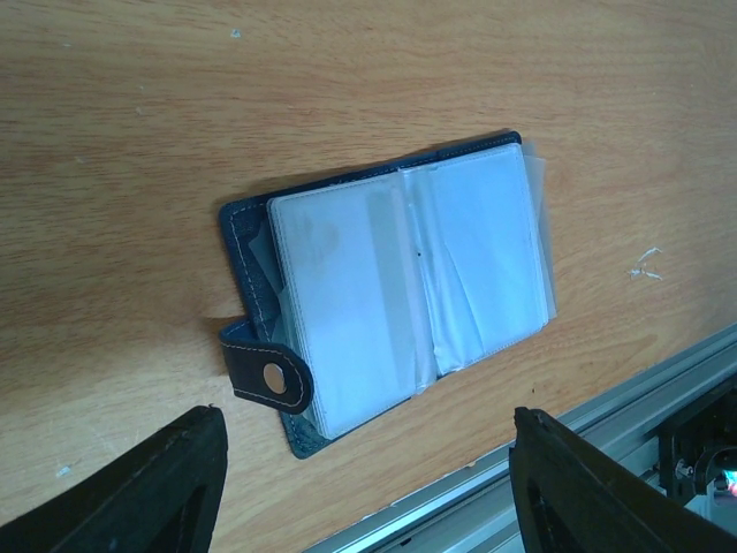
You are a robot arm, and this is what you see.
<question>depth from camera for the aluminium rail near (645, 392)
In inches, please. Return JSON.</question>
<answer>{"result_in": 12.9}</answer>
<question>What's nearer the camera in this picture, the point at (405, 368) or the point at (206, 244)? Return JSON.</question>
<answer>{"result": "point at (206, 244)"}</answer>
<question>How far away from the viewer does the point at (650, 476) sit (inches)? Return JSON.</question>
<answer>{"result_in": 13.1}</answer>
